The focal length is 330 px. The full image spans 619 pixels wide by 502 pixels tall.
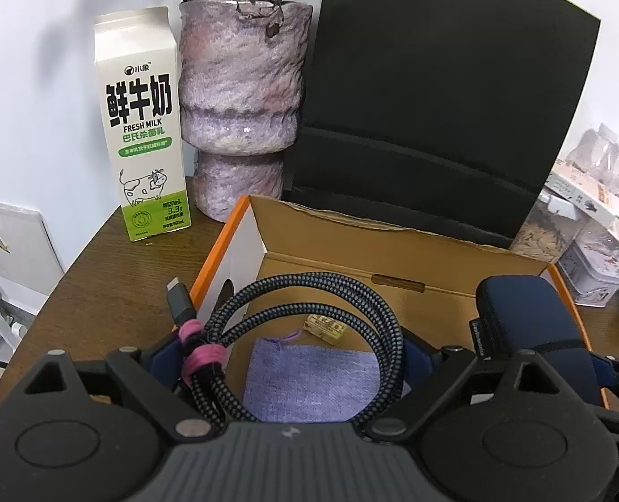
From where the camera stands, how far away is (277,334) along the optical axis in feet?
0.888

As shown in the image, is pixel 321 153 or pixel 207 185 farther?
pixel 207 185

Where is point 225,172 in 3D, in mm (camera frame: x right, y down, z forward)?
(-86, -80, 328)

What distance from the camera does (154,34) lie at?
0.219 meters

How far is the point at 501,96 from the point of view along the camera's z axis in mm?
237

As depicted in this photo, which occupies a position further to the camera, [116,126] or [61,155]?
[61,155]

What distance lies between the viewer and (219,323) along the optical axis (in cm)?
14.2

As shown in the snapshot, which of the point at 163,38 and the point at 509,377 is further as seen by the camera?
the point at 163,38

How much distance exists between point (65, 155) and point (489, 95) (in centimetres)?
62.8

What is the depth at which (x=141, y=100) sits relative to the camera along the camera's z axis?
0.784 feet

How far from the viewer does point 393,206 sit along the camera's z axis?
332 mm

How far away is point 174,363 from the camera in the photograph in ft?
0.373

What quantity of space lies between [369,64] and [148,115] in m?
0.197

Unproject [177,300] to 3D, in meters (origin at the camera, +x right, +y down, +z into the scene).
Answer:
(-0.059, 0.023, 0.140)

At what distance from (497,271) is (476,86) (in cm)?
18.5

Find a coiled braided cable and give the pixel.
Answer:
(306, 307)

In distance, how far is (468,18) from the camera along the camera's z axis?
20.3cm

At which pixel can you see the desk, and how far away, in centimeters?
(124, 271), 29.5 centimeters

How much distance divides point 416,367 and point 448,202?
0.247 metres
